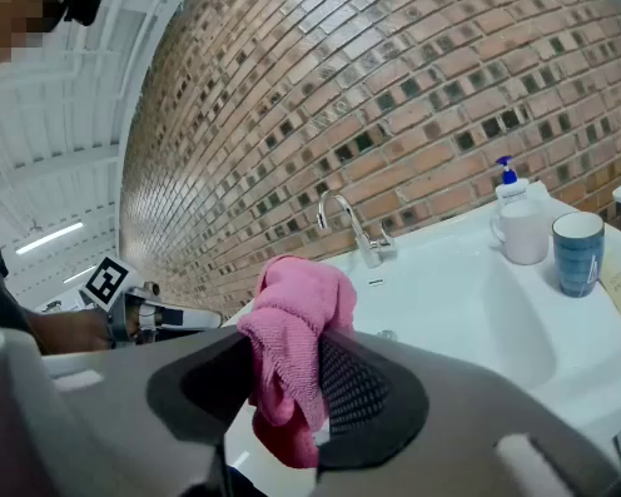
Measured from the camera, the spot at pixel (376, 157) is 487 millimeters away.
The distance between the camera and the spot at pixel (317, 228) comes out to 673 millimeters.
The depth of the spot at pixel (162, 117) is 810 millimeters.
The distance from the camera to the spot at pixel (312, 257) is 738 millimeters.
